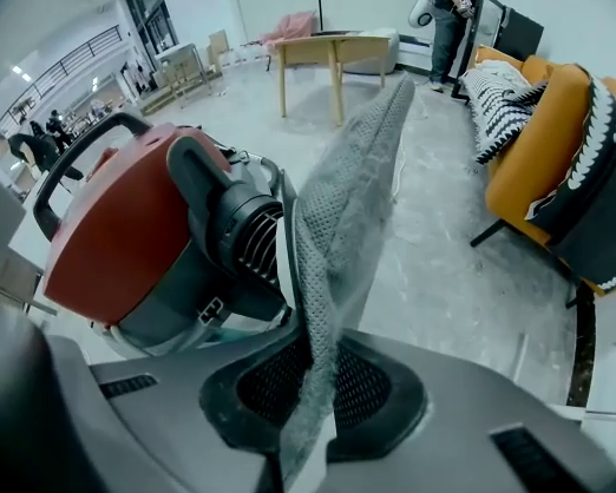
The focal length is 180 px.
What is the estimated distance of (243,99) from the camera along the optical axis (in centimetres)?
138.1

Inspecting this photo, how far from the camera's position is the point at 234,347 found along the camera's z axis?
0.240ft

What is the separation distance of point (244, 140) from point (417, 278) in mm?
1078

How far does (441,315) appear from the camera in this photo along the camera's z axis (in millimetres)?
386

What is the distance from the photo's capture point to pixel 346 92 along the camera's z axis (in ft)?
3.747

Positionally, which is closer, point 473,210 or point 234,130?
point 473,210

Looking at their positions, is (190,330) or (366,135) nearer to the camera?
(366,135)

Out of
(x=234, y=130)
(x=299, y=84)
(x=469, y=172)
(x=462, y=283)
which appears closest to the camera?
(x=462, y=283)

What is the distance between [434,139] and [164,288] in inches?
45.79

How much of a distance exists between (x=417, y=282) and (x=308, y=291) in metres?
0.466

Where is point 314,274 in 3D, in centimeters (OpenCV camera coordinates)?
(0.3, 1.4, 9.0)

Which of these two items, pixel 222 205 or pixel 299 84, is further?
pixel 299 84

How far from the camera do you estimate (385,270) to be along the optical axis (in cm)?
46.9

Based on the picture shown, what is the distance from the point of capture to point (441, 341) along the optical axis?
35.7cm

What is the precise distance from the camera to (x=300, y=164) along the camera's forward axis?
2.395ft

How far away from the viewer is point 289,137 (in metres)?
0.860

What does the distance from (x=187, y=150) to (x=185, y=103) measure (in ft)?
10.747

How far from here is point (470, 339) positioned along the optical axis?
0.340 metres

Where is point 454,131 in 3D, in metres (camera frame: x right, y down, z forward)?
(0.885, -0.697, 0.770)

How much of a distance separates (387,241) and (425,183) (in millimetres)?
332

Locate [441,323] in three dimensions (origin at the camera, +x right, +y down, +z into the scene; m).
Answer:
(0.346, 0.204, 0.377)

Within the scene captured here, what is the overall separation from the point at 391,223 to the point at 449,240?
0.200 m

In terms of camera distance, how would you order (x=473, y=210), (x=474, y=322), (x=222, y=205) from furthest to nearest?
1. (x=473, y=210)
2. (x=474, y=322)
3. (x=222, y=205)
